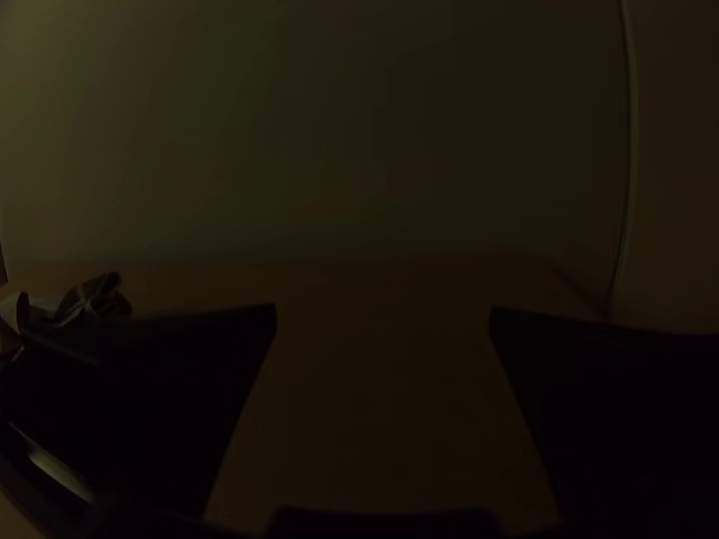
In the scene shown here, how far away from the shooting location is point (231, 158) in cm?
55.7

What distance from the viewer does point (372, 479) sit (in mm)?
200

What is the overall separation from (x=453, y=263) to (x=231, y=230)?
0.40 metres

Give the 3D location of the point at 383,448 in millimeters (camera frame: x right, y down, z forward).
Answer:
(15, 132, 226)

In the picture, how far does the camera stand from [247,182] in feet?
1.88

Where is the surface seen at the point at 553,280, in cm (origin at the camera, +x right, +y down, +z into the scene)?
(27.1, 2.3, 42.8)

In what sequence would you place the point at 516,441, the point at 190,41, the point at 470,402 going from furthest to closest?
the point at 190,41 > the point at 470,402 > the point at 516,441

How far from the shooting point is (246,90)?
1.676 feet

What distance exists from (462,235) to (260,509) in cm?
52.8

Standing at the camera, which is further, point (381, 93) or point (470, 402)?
point (381, 93)

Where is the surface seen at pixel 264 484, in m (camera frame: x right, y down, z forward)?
(-0.067, 0.150, 0.196)

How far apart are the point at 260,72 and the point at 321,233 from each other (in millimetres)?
305

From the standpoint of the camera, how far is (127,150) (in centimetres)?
55.9

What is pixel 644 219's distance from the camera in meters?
0.53

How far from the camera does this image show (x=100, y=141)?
21.73 inches

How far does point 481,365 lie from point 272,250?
43.6 cm

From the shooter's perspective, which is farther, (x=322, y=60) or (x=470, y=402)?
(x=322, y=60)

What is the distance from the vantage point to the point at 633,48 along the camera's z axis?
1.344 ft

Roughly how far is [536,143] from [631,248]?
1.114ft

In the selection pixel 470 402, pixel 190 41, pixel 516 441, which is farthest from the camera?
pixel 190 41

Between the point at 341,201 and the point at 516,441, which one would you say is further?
the point at 341,201

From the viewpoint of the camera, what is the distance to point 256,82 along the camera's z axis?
0.51 metres

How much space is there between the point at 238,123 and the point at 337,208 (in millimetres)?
233
